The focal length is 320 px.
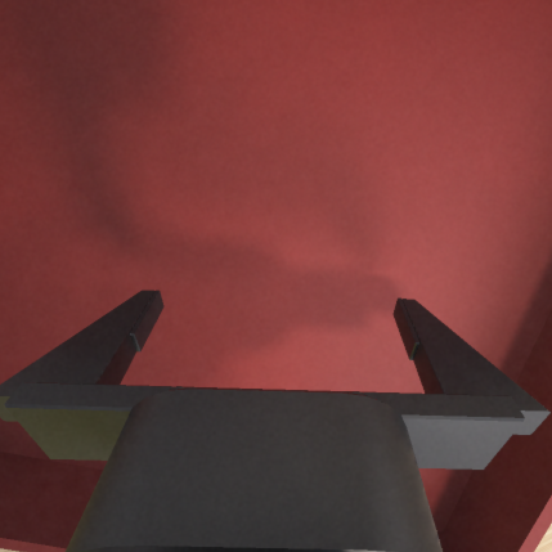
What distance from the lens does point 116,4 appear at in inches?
4.02

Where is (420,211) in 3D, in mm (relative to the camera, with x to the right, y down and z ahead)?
(52, -23, 111)

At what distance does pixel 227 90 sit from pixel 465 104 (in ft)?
0.255

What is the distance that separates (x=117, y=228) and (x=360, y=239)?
3.51 inches

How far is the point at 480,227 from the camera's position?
0.111m

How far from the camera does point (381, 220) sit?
11.3cm

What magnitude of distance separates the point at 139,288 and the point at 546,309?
0.518 ft

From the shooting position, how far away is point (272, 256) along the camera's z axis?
0.120m

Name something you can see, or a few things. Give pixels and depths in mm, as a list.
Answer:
- tray [296,187]: 112 mm

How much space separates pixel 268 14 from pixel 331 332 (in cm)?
10.9

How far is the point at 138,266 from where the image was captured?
124 mm

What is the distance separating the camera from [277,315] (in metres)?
0.126

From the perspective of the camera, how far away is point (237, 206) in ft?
0.379

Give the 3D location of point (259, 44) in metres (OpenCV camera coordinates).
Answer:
(-0.005, -0.073, 0.102)

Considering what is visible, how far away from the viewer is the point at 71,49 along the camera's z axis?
106mm
